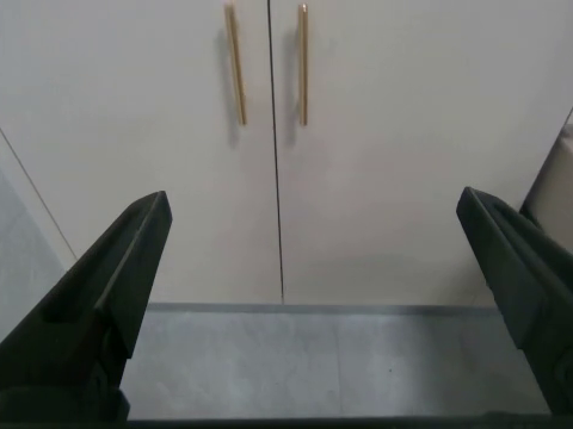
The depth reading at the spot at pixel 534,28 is 44.2 cm.
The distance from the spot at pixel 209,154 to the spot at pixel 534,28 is 43.6 cm.
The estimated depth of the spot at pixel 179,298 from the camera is 79.5 cm.
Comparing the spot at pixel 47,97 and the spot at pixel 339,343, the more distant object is the spot at pixel 339,343.
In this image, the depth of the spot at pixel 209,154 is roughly 56.2 cm.
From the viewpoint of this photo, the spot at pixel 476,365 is 81.2 cm away.
